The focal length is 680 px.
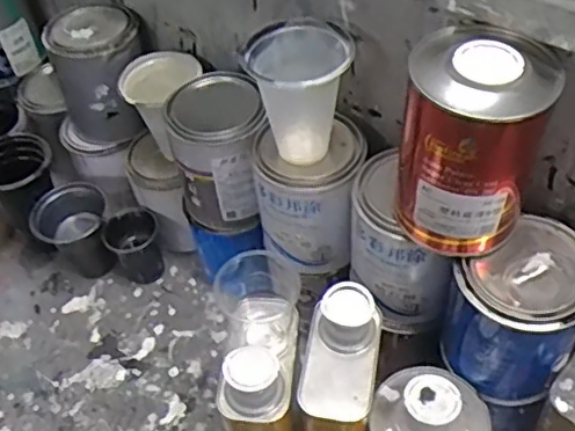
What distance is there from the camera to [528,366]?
56.9cm

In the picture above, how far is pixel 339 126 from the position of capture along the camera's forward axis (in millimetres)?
625

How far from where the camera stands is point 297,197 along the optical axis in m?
0.619

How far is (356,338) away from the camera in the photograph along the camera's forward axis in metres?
0.590

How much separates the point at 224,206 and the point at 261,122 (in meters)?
0.111

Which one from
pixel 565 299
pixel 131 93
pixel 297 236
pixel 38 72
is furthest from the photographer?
pixel 38 72

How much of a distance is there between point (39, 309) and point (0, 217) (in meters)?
0.136

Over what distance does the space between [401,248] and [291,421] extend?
243mm

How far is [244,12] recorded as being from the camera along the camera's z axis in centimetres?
67.5

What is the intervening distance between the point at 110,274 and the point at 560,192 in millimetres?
561

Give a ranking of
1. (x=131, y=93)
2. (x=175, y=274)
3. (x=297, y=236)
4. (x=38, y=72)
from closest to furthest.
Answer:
(x=297, y=236), (x=131, y=93), (x=175, y=274), (x=38, y=72)

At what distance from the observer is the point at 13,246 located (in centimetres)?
95.6

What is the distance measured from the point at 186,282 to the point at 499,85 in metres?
0.535

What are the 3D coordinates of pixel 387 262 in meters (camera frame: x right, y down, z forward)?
(0.087, 0.041, 0.590)

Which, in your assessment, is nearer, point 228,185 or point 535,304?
point 535,304

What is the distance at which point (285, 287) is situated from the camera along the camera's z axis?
2.032 feet

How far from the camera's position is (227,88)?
729 millimetres

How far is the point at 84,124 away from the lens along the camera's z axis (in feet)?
2.863

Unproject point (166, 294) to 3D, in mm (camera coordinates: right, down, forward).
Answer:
(-154, 101, 863)

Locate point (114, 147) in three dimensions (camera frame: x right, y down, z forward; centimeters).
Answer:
(-21.9, -8.6, 85.8)

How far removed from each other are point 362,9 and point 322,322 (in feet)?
0.892

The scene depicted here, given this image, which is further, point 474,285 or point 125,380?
point 125,380

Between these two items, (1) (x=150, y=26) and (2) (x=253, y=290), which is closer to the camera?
(2) (x=253, y=290)
